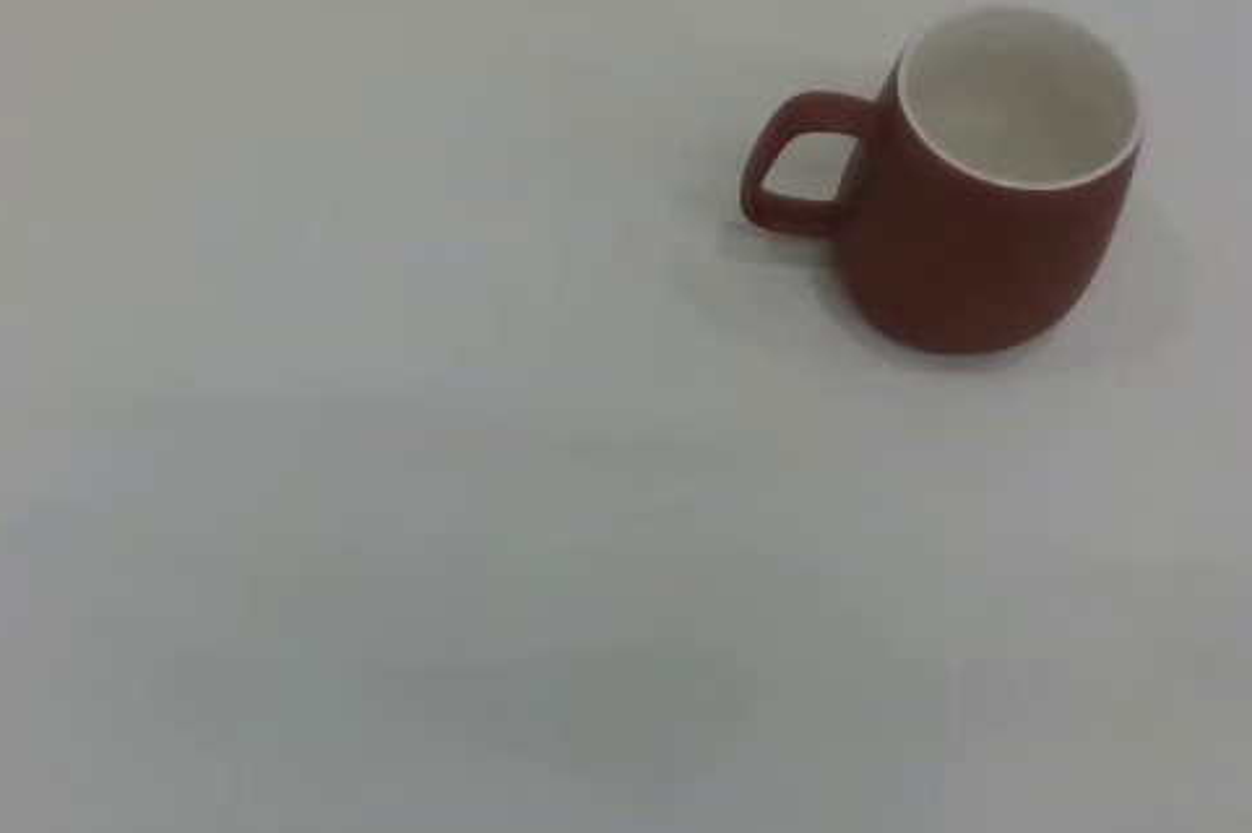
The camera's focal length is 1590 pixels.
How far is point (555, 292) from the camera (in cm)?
57.4
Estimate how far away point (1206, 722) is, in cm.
50.9
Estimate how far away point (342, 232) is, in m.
0.582
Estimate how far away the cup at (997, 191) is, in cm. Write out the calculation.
Actual size ≈ 9.3 cm
Endpoints: (880, 91), (1092, 272)
Size in pixels = √((1092 - 880)² + (272 - 91)²) = 279 px
Distance from the camera = focal length × actual size / size in pixels = 1590 × 9.3 / 279 = 53.0 cm
